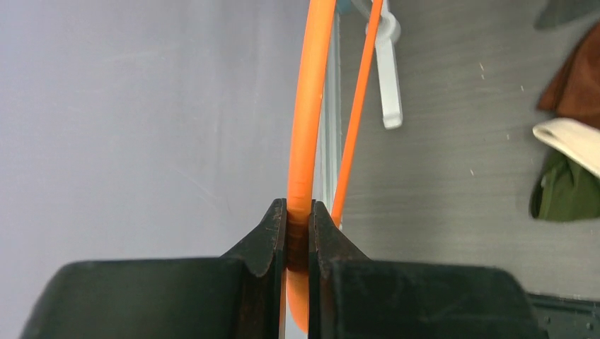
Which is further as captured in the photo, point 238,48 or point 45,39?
point 238,48

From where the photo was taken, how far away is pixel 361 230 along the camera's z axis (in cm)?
55.1

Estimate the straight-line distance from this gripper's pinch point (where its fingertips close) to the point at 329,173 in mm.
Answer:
458

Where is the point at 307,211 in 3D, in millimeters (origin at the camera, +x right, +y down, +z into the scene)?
(3, 15, 116)

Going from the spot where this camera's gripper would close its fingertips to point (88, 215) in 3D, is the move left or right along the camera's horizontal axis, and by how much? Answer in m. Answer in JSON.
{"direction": "left", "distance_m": 0.195}

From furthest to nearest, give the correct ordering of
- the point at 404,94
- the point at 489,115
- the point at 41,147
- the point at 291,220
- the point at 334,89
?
1. the point at 334,89
2. the point at 404,94
3. the point at 489,115
4. the point at 41,147
5. the point at 291,220

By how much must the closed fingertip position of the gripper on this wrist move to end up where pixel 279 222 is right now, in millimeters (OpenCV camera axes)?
(-5, 0, -40)

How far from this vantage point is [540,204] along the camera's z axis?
0.386m

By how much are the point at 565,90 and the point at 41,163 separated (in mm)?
580

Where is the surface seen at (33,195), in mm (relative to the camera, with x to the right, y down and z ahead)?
(-221, 20, 251)

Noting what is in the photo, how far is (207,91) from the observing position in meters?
0.413

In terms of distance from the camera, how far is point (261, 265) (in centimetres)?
7.3

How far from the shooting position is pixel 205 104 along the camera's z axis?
409mm

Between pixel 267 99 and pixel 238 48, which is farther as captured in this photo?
pixel 267 99

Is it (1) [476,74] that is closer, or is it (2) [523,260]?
(2) [523,260]

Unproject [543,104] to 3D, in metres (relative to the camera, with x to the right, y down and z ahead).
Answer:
(0.330, -0.091, 0.410)

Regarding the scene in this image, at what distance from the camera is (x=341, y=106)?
602mm

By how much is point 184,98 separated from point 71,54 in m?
0.123

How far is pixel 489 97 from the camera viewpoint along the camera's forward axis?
46.1 cm

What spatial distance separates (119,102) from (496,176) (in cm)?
49.9

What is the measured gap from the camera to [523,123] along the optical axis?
434 mm

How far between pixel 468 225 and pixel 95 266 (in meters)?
0.512

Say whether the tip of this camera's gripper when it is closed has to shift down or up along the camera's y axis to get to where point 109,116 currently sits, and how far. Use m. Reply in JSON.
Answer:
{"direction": "up", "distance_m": 0.073}

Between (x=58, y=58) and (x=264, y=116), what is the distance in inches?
11.37

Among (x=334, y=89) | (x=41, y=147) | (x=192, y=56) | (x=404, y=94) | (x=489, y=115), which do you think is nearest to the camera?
(x=41, y=147)

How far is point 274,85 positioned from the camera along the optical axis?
54.2 centimetres

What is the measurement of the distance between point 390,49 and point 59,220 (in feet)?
1.738
